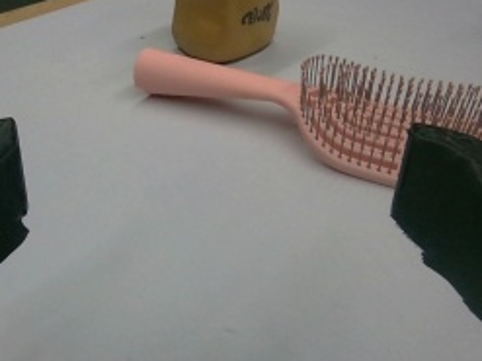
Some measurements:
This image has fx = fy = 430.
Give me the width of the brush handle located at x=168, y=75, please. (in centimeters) About 2cm.
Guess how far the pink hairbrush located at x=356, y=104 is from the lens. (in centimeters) Approximately 25cm.
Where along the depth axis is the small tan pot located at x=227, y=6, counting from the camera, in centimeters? Close to 30cm.
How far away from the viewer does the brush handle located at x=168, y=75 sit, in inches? About 11in.
